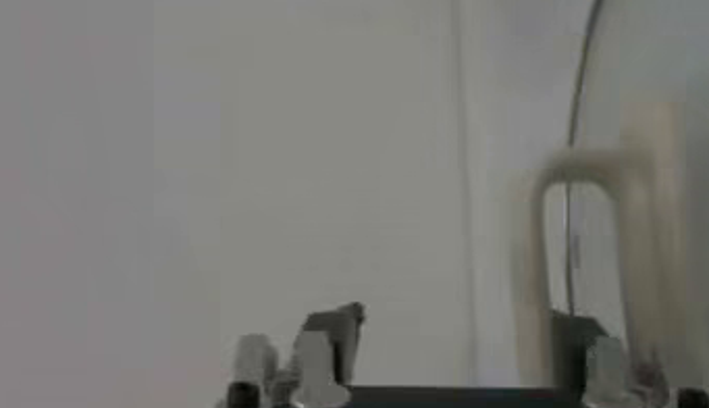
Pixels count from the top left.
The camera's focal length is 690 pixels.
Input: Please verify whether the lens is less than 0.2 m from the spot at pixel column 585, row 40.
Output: no
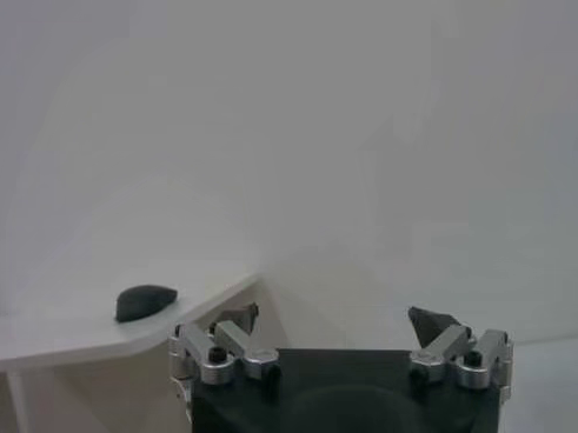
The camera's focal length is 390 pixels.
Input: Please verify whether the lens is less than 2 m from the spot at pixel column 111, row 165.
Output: yes
